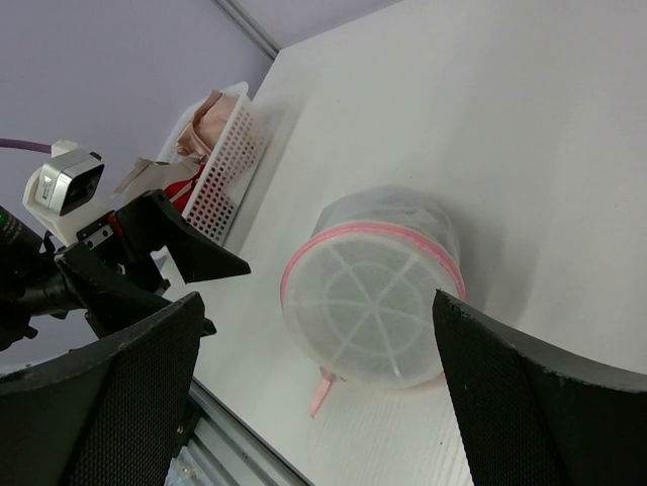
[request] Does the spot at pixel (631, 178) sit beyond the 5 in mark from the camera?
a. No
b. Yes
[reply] b
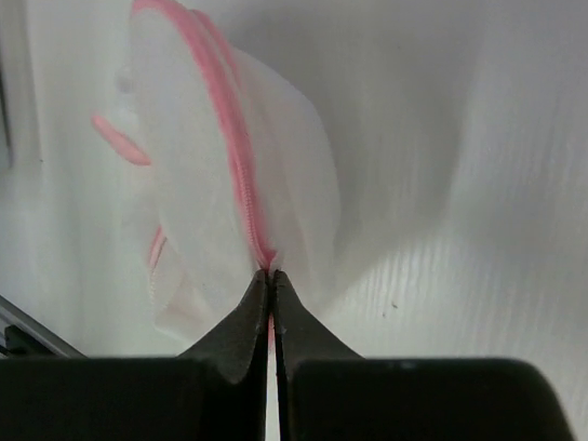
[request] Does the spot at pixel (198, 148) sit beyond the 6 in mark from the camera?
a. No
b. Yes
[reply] b
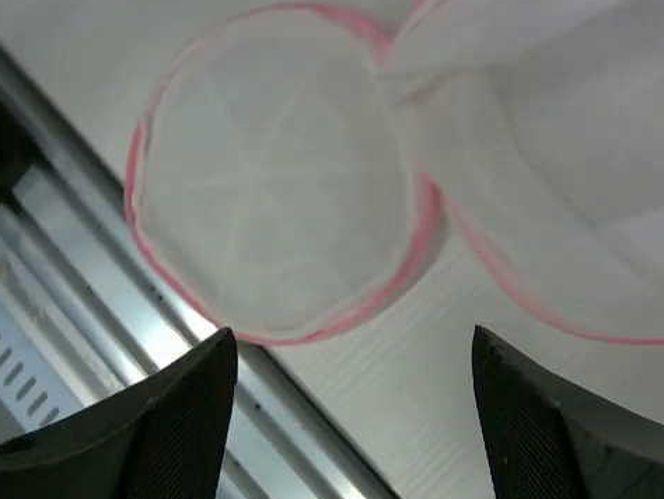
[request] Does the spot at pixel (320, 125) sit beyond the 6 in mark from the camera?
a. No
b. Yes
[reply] b
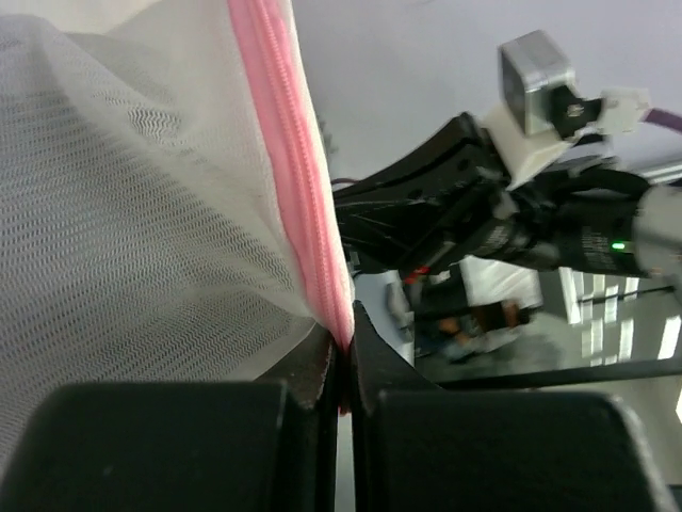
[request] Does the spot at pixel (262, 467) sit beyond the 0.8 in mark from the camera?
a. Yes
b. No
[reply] a
